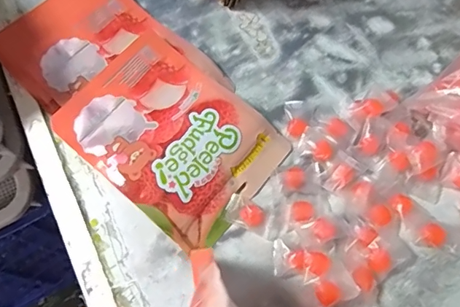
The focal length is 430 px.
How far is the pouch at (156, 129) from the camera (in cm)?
46.2
